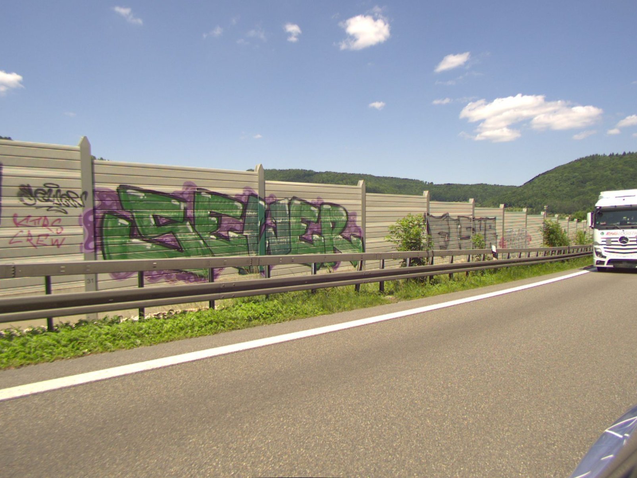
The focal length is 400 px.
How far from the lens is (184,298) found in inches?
259

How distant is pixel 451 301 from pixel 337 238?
3.73 m

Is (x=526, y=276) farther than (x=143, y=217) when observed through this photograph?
Yes

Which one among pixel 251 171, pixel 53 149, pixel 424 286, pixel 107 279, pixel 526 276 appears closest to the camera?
pixel 53 149

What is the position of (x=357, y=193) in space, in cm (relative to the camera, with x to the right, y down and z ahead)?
(122, -137, 1254)

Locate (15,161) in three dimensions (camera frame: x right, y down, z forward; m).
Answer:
(-5.17, -1.26, 6.49)

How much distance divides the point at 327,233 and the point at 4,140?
25.6 ft

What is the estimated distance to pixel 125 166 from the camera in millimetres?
7675

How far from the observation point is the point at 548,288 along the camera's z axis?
491 inches

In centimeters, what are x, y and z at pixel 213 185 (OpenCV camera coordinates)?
(-244, -120, 905)

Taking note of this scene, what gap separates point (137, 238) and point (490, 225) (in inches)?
669

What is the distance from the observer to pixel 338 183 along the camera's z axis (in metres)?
11.9

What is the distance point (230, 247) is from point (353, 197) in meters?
4.59

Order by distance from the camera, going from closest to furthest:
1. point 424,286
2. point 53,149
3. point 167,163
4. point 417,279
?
point 53,149
point 167,163
point 424,286
point 417,279

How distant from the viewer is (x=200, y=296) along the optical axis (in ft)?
22.3

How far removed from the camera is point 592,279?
15.2 metres

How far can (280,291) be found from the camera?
801 centimetres

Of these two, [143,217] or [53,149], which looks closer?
[53,149]

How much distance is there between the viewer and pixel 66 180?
6.99 m

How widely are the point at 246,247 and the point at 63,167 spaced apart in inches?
166

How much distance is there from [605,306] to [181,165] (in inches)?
392

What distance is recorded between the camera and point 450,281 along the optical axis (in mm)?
12765

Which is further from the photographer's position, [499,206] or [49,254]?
[499,206]
